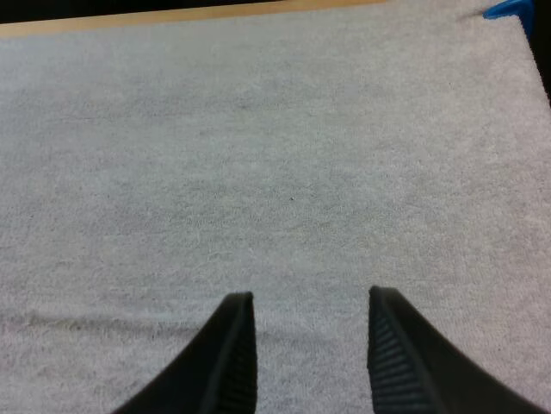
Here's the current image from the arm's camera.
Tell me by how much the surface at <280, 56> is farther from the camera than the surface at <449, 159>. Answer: 15.6 cm
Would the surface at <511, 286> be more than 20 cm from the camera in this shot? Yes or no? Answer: yes
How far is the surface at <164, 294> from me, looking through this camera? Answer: 41.3 cm
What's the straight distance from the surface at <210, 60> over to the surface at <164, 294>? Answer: 34.1 cm
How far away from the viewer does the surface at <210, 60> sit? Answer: 64.4 cm
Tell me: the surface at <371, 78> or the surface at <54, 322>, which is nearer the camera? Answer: the surface at <54, 322>
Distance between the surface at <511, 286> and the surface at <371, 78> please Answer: 28.6 cm
